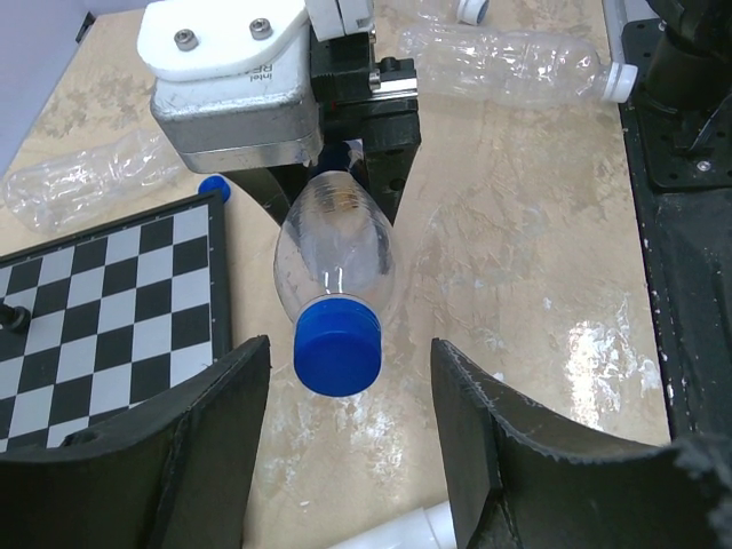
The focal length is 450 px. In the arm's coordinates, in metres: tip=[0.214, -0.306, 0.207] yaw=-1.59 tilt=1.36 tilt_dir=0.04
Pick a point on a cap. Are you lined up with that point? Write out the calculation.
Cap: pixel (336, 331)
Spot straight below the gripper: (348, 351)
Offset right in the picture ≈ 0.004 m
Offset up in the picture ≈ -0.002 m
Picture right, in the arm's axes = (cos(yaw), sin(yaw)) = (cos(-1.59), sin(-1.59)) = (-0.019, -1.000)
Picture up, in the arm's axes = (-sin(yaw), cos(yaw)) = (1.000, -0.019)
Move = offset right · picture right + offset up · picture up = 0.004 · (-0.019, -1.000) + (-0.002) · (1.000, -0.019) = (-0.002, -0.004) m
New position = tip + move = (0.214, -0.306) + (-0.002, -0.004) = (0.212, -0.310) m
Length of the move = √((-0.002)² + (-0.004)²) = 0.004 m
Lined up (within 0.02 m)? 0.004 < 0.02, so yes
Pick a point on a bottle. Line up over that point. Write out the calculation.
Bottle: pixel (527, 69)
Spot straight below the gripper: (348, 351)
Offset right in the picture ≈ 0.117 m
Offset up in the picture ≈ 0.304 m
Picture right, in the arm's axes = (cos(yaw), sin(yaw)) = (cos(-1.59), sin(-1.59)) = (-0.019, -1.000)
Picture up, in the arm's axes = (-sin(yaw), cos(yaw)) = (1.000, -0.019)
Move = offset right · picture right + offset up · picture up = 0.117 · (-0.019, -1.000) + 0.304 · (1.000, -0.019) = (0.302, -0.123) m
New position = tip + move = (0.214, -0.306) + (0.302, -0.123) = (0.516, -0.429) m
Length of the move = √(0.302² + (-0.123)²) = 0.326 m
Lined up to begin with (within 0.02 m)? 0.326 ≥ 0.02, so no
